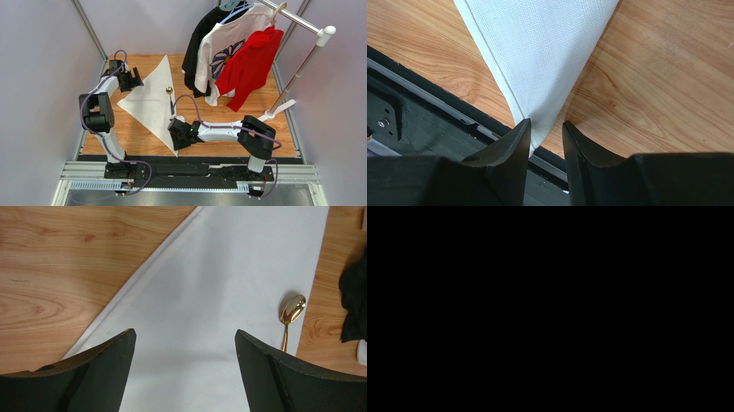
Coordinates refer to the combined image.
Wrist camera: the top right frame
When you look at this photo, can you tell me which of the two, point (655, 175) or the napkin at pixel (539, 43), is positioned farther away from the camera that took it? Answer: The napkin at pixel (539, 43).
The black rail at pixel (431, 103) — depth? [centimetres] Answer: Maybe 20 centimetres.
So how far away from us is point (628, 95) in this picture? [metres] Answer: Around 0.12 metres.
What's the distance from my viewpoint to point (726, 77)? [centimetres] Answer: Somewhere near 10 centimetres.
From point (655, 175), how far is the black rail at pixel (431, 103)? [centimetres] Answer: It comes to 23 centimetres.
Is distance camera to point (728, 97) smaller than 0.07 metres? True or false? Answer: false
